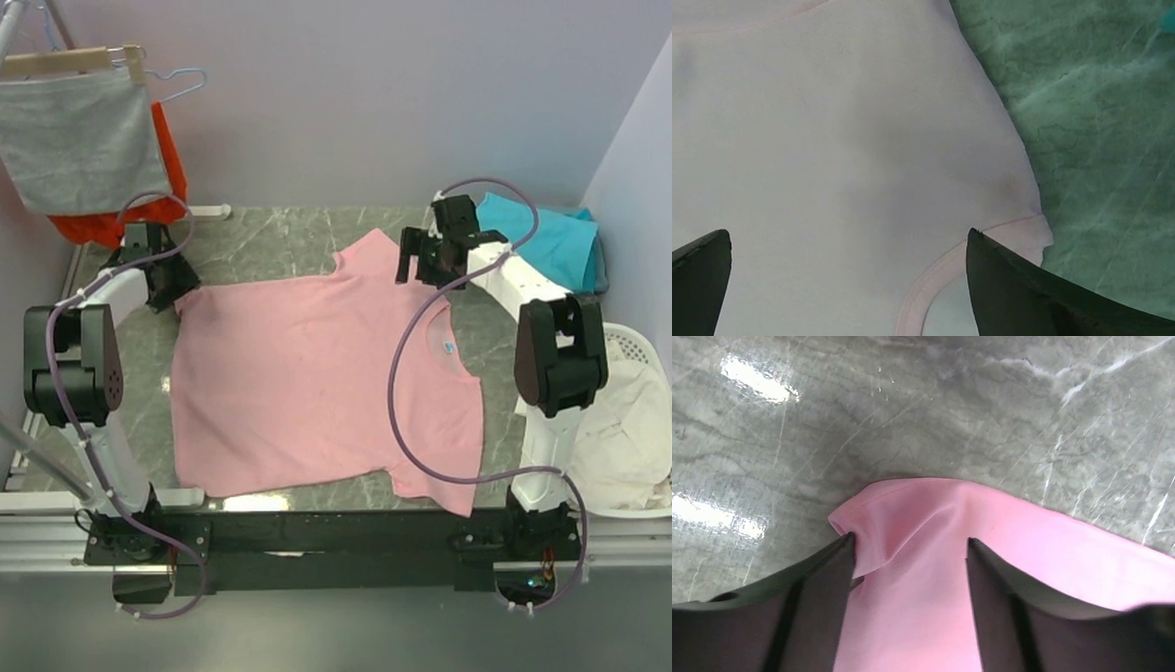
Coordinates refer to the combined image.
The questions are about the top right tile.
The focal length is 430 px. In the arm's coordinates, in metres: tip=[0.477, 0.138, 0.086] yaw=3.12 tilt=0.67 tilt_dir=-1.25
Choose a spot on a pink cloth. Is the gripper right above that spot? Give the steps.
Pink cloth: at (778, 147)
Spot straight below the gripper: (887, 191)
Error right in the image: about -0.057 m
Error up in the image: about 0.020 m
Image right, in the arm's axes = (cos(yaw), sin(yaw)) = (cos(3.12), sin(3.12)) = (-1.000, 0.022)
Image up, in the arm's axes = (-sin(yaw), cos(yaw)) = (-0.022, -1.000)
Move = error right * image right + error up * image up = -0.057 * (-1.000, 0.022) + 0.020 * (-0.022, -1.000) = (0.057, -0.021) m
Target = tip + move = (0.477, 0.138) + (0.057, -0.021) = (0.534, 0.117) m
Distance to move = sqrt(0.057^2 + (-0.021)^2) = 0.061 m
Lined up (within 0.02 m)? 0.061 >= 0.02, so no
